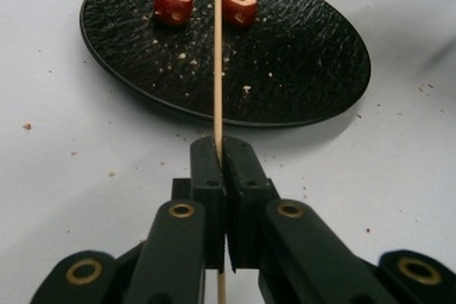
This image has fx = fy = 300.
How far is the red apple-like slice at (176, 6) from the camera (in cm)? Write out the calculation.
Real size ≈ 2.7 cm
Edges: (154, 6), (191, 6)
Size in the image = 191 - 154 = 37 px
Distance = focal length · real size / size in the image = 300 · 2.7 / 37 = 21.9 cm
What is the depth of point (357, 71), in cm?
20.6
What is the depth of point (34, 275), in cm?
12.2
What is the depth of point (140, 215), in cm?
14.3
